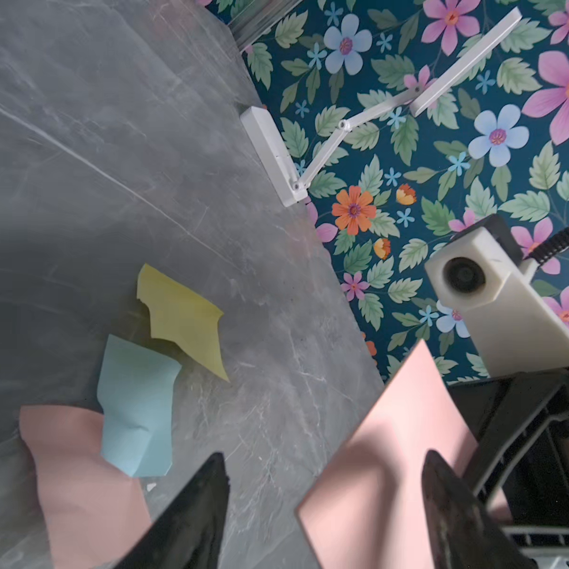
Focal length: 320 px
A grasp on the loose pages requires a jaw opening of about 0.043 meters.
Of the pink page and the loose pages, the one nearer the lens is the pink page.
